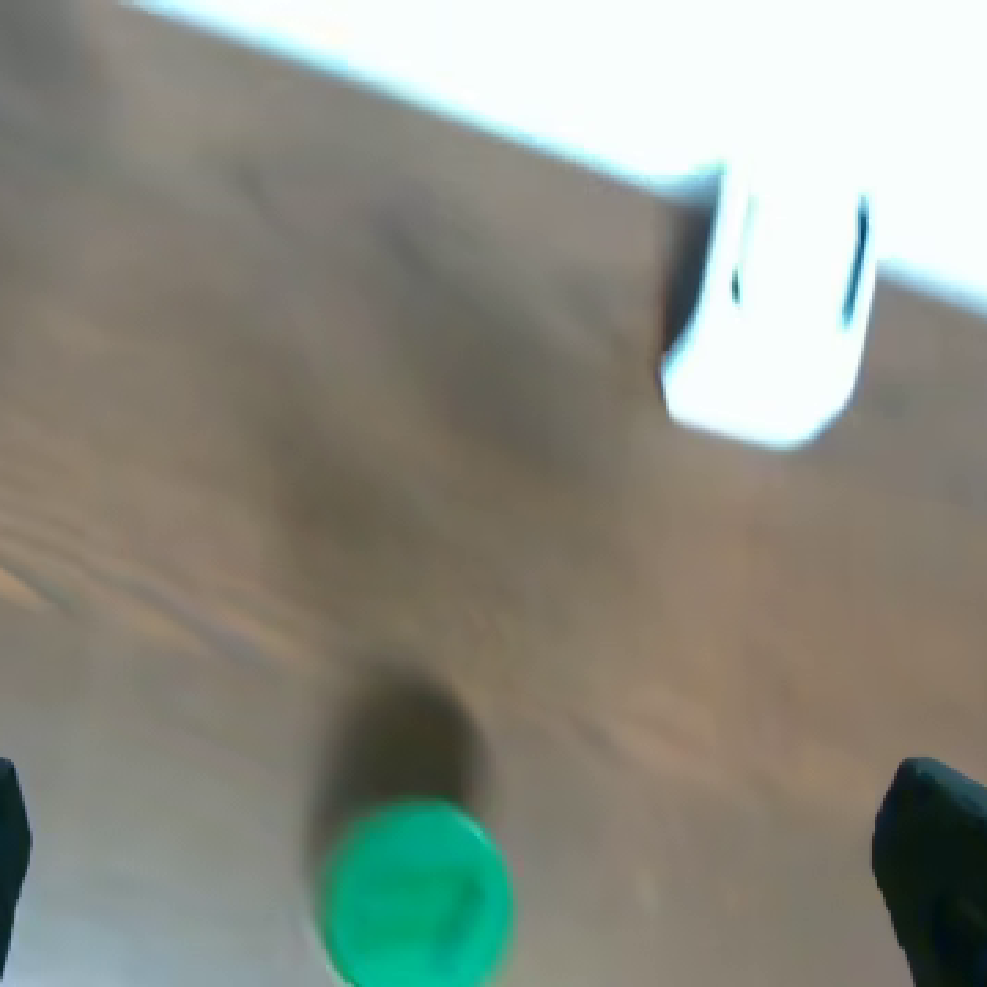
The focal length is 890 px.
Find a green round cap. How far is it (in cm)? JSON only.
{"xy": [415, 895], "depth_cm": 30.3}
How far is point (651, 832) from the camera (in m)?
0.412
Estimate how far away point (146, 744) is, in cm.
37.3
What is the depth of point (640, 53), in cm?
48.3
